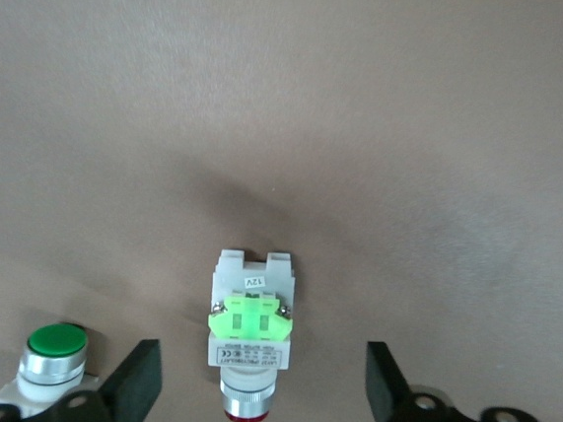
The red button at x=250, y=333 lies at roughly 171 mm from the camera.
The spot at pixel x=331, y=85 lies at roughly 175 mm from the camera.
The spot at pixel x=67, y=247 lies at roughly 189 mm from the camera.
The spot at pixel x=337, y=305 lies at roughly 199 mm from the camera.
The spot at pixel x=131, y=184 lies at roughly 183 mm from the camera.
